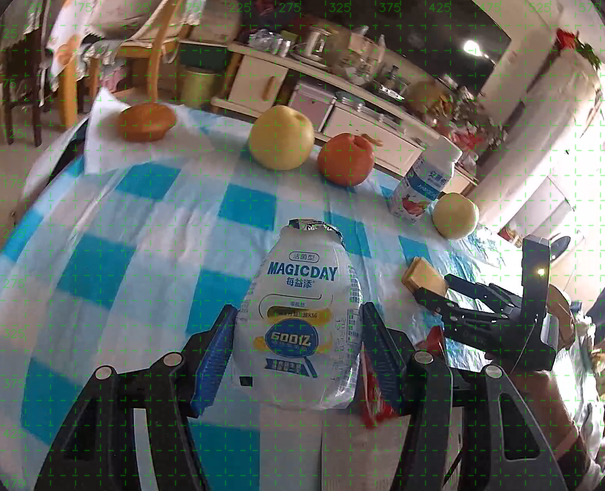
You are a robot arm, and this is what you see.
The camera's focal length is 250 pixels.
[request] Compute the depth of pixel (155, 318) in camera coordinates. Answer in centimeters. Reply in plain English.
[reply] From the lens, pixel (155, 318) is about 14.0 centimetres away.
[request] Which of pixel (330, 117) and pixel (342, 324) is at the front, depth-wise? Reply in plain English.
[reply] For pixel (330, 117) versus pixel (342, 324), closer to the camera is pixel (342, 324).
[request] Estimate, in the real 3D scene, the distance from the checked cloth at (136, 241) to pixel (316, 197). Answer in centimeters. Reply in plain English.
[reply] A straight line from the checked cloth at (136, 241) to pixel (316, 197) would be 20.0 centimetres long.
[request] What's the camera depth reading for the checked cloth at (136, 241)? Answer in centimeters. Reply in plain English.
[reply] In this image, the depth of the checked cloth at (136, 241) is roughly 16.6 centimetres.
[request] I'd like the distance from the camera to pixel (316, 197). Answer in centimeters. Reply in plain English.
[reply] Judging by eye, pixel (316, 197) is 29.3 centimetres from the camera.
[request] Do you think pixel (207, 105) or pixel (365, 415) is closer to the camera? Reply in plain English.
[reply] Of the two, pixel (207, 105) and pixel (365, 415), the one nearest the camera is pixel (365, 415).
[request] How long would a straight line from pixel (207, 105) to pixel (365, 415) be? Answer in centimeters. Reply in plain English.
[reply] Pixel (365, 415) lies at a distance from pixel (207, 105) of about 154.3 centimetres.
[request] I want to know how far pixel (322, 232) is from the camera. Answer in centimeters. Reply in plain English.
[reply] Judging by eye, pixel (322, 232) is 12.7 centimetres from the camera.
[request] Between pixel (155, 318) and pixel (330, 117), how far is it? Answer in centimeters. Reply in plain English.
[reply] From pixel (330, 117) to pixel (155, 318) it is 132.2 centimetres.
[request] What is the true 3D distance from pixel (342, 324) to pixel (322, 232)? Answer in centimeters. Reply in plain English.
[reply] The distance from pixel (342, 324) to pixel (322, 232) is 4.8 centimetres.
